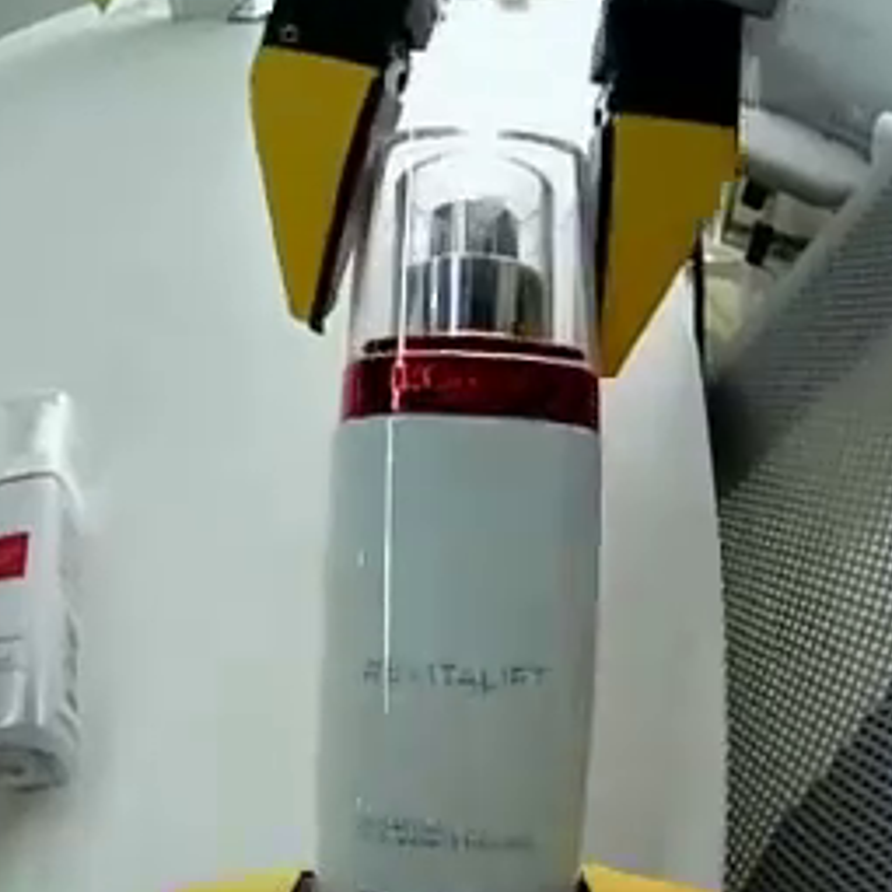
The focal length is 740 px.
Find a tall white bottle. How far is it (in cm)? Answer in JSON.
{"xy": [466, 456], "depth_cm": 9.4}
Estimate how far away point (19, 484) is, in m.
0.183
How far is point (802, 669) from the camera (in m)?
0.180
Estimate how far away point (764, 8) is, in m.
0.087
